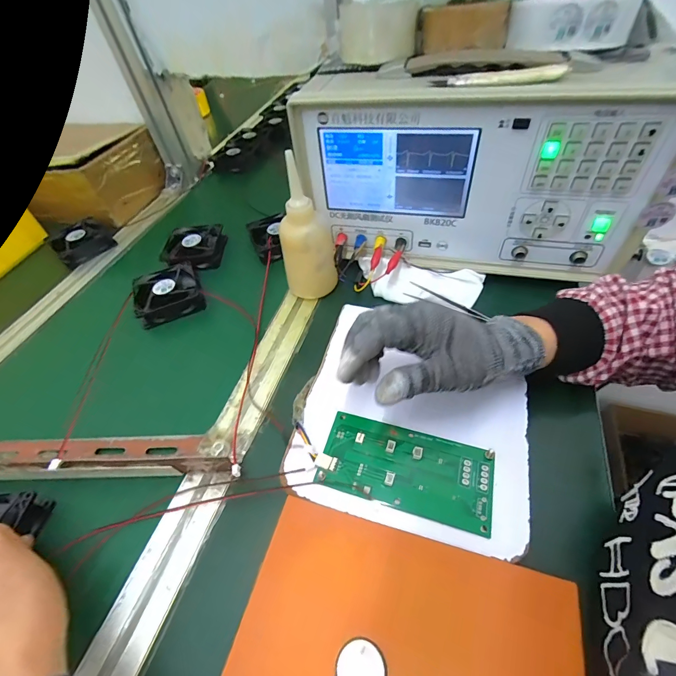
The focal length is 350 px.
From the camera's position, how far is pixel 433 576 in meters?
0.240

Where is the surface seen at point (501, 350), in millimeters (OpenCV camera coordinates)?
(121, 9, 259)

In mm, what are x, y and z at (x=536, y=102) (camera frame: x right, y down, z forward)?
(163, -193, 287)

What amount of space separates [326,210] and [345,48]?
167mm

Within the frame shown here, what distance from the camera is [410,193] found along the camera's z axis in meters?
0.383

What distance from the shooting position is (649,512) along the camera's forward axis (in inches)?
8.19

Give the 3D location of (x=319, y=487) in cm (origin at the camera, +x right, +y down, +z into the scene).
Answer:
(-1.5, 12.0, 28.1)

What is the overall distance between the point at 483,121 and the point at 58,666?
48.6 centimetres

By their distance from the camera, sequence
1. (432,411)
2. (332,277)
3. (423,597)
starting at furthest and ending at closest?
(332,277), (432,411), (423,597)

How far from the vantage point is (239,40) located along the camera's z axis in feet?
1.604

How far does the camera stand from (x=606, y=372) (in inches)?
11.66

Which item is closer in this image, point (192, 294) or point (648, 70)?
point (648, 70)

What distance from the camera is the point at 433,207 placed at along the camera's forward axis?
386mm

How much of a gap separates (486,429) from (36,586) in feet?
1.109

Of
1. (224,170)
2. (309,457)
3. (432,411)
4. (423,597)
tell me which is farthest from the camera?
(224,170)

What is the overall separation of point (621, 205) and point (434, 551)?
0.350 m

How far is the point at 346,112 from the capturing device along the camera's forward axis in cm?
33.7

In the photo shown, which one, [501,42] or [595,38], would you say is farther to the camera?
[501,42]

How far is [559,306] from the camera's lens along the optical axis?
1.029 feet

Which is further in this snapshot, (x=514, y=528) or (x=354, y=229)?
(x=354, y=229)

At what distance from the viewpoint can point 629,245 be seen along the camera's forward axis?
1.159ft

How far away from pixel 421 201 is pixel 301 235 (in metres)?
0.137

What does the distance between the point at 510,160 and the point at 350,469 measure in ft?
1.083
